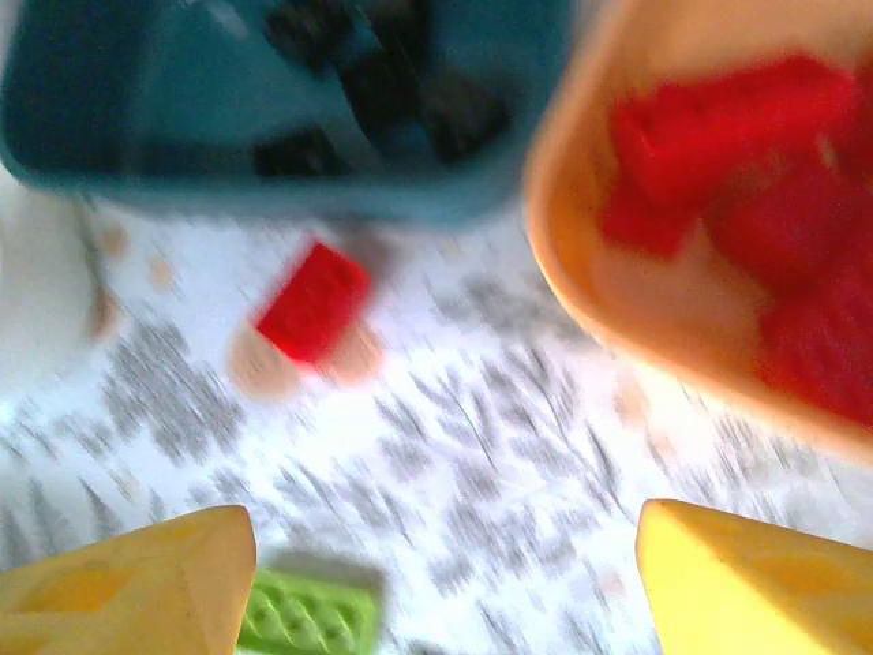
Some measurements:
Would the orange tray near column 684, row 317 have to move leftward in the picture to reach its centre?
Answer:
yes
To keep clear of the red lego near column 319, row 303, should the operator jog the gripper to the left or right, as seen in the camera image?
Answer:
right
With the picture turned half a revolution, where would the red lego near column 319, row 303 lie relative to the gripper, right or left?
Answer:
right
